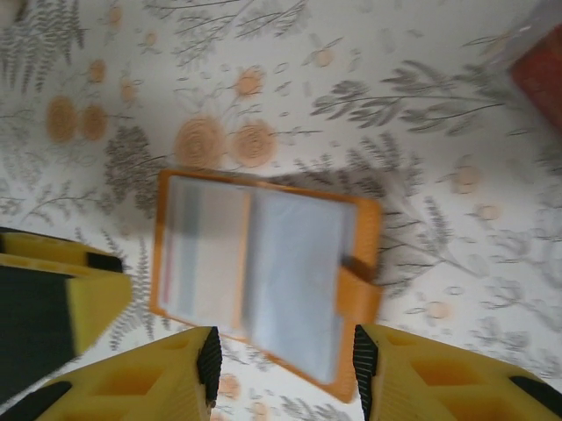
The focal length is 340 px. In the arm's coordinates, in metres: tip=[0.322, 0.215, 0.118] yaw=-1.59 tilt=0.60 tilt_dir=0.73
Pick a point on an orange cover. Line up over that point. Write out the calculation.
Orange cover: at (360, 297)
Spot straight below the gripper: (352, 283)
Gap right in the image ≈ 0.004 m
Gap up in the image ≈ -0.006 m
Image right, in the arm's axes = (cos(yaw), sin(yaw)) = (cos(-1.59), sin(-1.59)) = (-0.019, -1.000)
Image up, in the arm's axes = (-sin(yaw), cos(yaw)) = (1.000, -0.019)
Move = gap right × image right + gap up × image up = 0.004 × (-0.019, -1.000) + (-0.006) × (1.000, -0.019) = (-0.006, -0.004) m
Goal = tip + move = (0.322, 0.215) + (-0.006, -0.004) = (0.316, 0.211) m
Length of the move = √((-0.006)² + (-0.004)²) = 0.007 m
Lined up before the move (within 0.02 m)? 0.007 < 0.02, so yes
